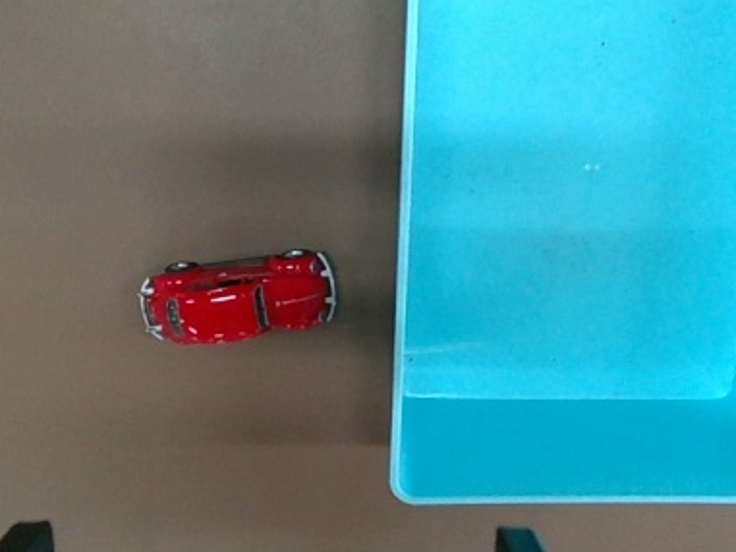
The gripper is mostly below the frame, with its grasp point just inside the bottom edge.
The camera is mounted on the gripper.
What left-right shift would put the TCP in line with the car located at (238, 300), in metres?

0.039 metres to the left

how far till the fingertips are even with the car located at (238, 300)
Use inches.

approx. 10.5 inches

